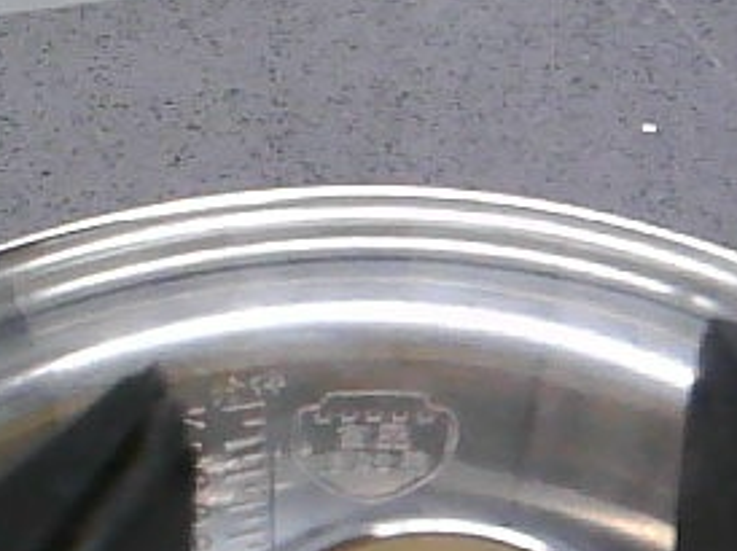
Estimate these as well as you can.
**The surface at (x=243, y=517) is how far from the camera? Give it in cm.**
20.2 cm.

**From the camera's point of view, is the surface at (x=356, y=479) or the surface at (x=340, y=79) farther away?**
The surface at (x=340, y=79).

**What distance separates the surface at (x=44, y=14) from the camera? Give it in cm.**
47.9 cm.

**Work out how far the surface at (x=73, y=442) is from the camera's viewpoint. Give it in cm.**
10.2 cm.

**Need depth of the surface at (x=396, y=235) from the camera. Give it in cm.**
20.3 cm.

**What's the camera depth reading for the surface at (x=299, y=541)? Give it in cm.**
10.8 cm.

